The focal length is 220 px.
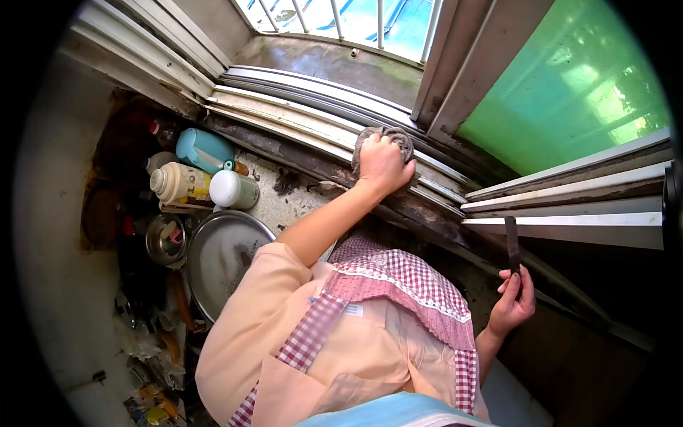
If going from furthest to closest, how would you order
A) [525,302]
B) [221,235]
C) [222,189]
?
1. [221,235]
2. [222,189]
3. [525,302]

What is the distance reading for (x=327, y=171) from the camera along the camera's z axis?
485 millimetres

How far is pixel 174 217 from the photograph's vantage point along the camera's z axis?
59.3cm

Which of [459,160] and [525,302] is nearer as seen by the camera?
[525,302]

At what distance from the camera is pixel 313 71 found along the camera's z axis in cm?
48.8

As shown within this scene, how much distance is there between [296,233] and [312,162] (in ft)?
0.722

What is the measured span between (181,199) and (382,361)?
0.603 metres

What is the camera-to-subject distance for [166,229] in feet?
1.916

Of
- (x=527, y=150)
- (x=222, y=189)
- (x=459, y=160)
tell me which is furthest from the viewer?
(x=222, y=189)

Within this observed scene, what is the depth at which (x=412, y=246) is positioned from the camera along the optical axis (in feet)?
4.377

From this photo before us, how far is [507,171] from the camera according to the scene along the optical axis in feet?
1.197

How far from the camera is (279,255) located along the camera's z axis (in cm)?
30.5

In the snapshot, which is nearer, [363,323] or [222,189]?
[363,323]

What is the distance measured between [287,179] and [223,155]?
0.792 feet

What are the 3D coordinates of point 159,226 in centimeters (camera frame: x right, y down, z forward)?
(-66.2, 3.0, 56.3)

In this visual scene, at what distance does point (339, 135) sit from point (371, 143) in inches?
4.19

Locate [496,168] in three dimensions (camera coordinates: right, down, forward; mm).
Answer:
(322, -105, 378)

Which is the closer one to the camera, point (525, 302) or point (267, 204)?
point (525, 302)

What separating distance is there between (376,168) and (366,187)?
0.036 meters

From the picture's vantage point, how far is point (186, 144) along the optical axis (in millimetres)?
502

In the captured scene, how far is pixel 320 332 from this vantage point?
0.189 meters

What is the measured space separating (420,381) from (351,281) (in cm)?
14.4

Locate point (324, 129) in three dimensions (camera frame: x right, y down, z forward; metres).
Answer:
(-0.047, -0.191, 0.444)
